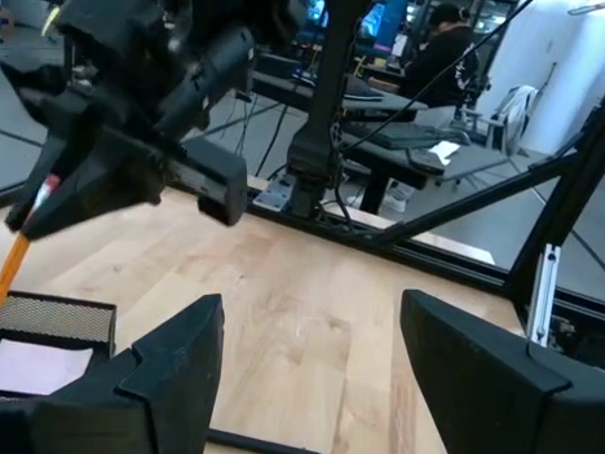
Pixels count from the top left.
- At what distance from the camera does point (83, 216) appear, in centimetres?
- 24 centimetres
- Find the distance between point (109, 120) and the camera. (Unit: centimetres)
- 25 centimetres
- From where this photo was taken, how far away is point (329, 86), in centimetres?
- 60 centimetres
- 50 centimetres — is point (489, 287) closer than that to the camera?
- no
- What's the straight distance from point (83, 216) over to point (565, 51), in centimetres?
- 532 centimetres
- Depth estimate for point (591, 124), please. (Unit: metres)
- 0.58 metres
